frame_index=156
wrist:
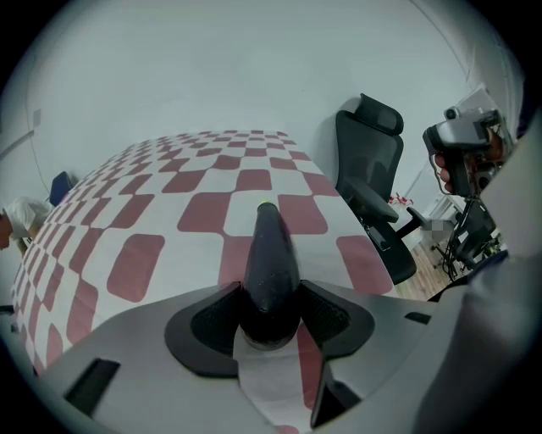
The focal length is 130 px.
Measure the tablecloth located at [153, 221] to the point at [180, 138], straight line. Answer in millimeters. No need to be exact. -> 579 millimeters.
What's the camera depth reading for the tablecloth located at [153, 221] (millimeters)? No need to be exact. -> 145 millimeters.
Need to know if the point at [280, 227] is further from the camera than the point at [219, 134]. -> No.
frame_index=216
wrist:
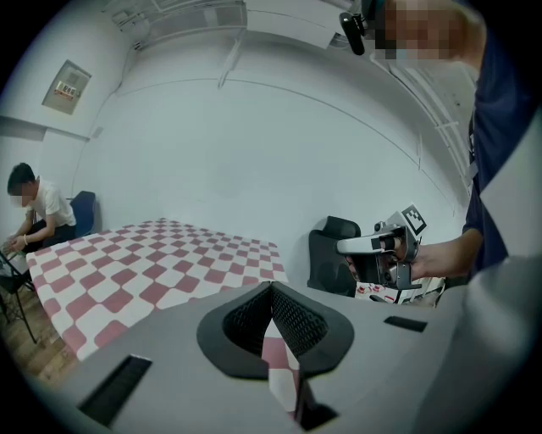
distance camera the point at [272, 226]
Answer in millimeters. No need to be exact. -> 1024 millimeters.
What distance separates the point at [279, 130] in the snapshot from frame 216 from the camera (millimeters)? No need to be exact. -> 923 millimeters.
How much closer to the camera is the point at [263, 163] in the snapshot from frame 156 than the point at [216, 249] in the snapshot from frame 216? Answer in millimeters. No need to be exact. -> 380 millimeters.
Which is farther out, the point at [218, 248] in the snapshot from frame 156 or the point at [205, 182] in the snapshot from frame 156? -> The point at [205, 182] in the snapshot from frame 156.
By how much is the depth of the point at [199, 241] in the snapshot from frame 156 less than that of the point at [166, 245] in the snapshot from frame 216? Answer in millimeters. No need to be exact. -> 407 millimeters.
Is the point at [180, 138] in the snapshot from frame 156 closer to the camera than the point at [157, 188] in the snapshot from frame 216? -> Yes.
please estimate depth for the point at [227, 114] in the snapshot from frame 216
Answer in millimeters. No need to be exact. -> 867 millimeters.
